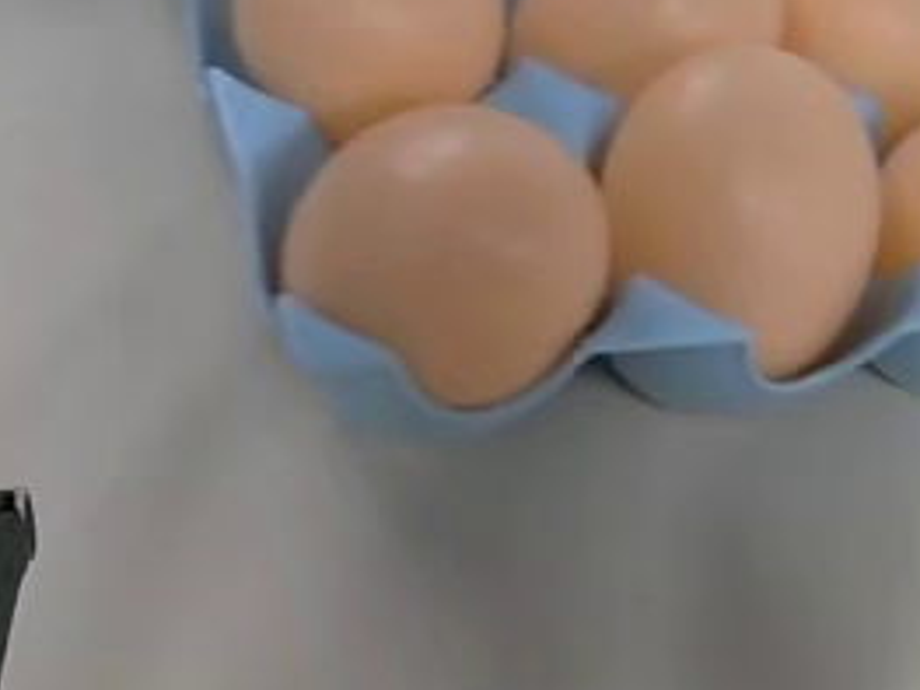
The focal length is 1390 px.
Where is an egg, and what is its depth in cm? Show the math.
Pixel: (449, 236)
Edge pixels: (338, 155), (582, 332)
Size in pixels = √((582 − 338)² + (332 − 155)²) = 301 px
Actual size ≈ 3.8 cm
Depth = focal length × actual size ÷ size in pixels = 1390 × 3.8 ÷ 301 = 17.5 cm
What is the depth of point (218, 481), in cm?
18.3
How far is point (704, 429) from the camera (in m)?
0.208
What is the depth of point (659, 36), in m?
0.206
